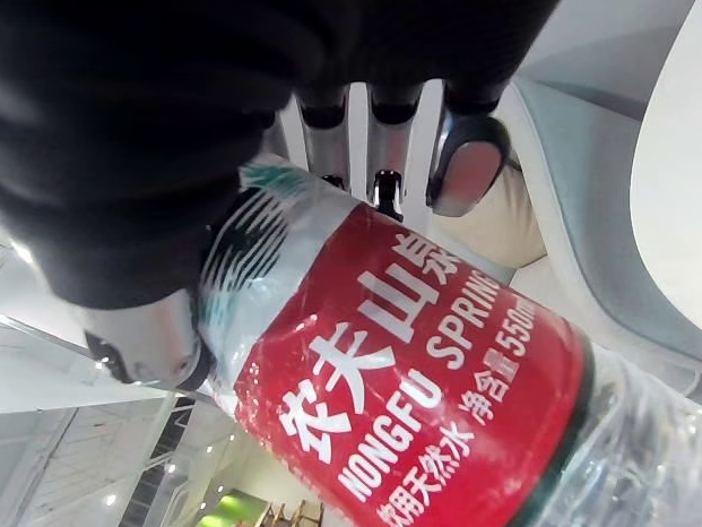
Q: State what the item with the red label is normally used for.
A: Holding drinking water
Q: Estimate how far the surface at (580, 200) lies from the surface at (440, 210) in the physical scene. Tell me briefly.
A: About 58.0 cm apart.
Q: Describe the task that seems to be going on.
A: Gripping a bottle
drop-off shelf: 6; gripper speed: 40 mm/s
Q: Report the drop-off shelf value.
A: The drop-off shelf is 6.
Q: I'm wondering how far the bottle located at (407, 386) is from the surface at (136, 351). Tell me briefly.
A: Just about 5.4 cm.
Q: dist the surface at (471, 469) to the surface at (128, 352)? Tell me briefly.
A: Approximately 6.9 cm.
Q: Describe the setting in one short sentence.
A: It is a bright indoor space with pale seating and ceiling lights.
